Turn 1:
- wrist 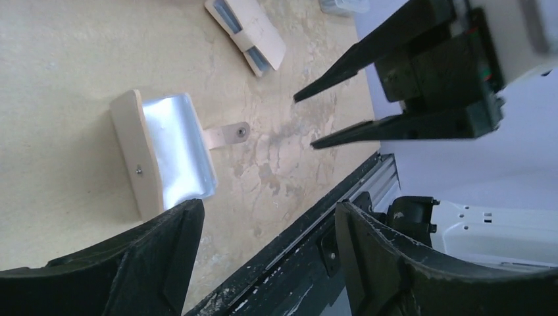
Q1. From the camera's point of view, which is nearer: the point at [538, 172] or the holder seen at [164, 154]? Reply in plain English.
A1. That's the holder seen at [164, 154].

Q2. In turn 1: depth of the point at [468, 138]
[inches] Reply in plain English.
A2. Approximately 6.7 inches.

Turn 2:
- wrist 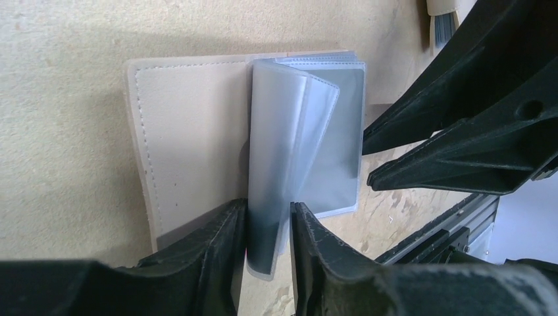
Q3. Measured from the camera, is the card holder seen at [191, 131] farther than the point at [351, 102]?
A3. no

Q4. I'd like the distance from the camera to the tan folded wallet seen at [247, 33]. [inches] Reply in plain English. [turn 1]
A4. 12.6 inches or so.

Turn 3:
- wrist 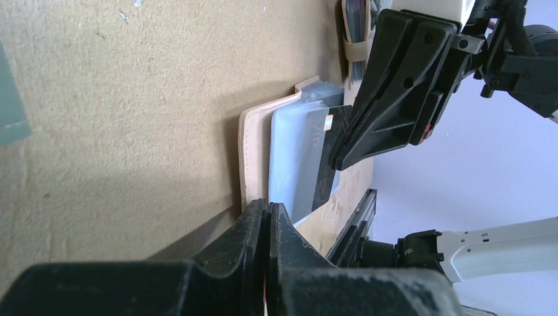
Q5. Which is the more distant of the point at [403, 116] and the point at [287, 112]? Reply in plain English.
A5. My answer is the point at [403, 116].

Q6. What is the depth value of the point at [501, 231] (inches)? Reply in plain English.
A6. 16.1 inches from the camera.

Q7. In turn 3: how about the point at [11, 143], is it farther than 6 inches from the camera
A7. no

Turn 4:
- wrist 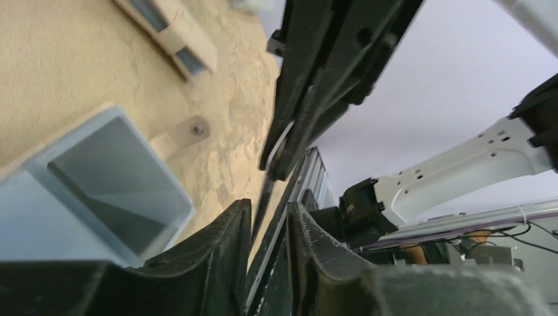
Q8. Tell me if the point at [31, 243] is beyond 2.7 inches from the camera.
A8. yes

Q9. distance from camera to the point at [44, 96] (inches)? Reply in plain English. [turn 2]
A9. It's 4.0 inches away.

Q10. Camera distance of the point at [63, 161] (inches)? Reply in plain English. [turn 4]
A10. Around 5.8 inches.

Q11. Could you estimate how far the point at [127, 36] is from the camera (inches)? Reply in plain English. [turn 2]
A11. That's 4.5 inches.

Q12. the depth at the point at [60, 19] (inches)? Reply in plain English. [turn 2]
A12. Roughly 4.0 inches.

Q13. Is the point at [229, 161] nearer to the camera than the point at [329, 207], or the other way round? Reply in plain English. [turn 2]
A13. The point at [229, 161] is closer to the camera.

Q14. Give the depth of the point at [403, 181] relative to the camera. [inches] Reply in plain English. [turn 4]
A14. Approximately 16.2 inches.

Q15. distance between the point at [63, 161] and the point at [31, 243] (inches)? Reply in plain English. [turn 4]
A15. About 1.7 inches apart.

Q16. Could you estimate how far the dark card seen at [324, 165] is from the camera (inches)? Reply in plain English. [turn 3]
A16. About 9.0 inches from the camera.

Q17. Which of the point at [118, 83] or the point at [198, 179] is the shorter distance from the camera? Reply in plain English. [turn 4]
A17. That would be the point at [118, 83].

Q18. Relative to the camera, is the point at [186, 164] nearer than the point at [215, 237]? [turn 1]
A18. yes

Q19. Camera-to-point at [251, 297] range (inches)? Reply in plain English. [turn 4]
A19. That's 12.1 inches.

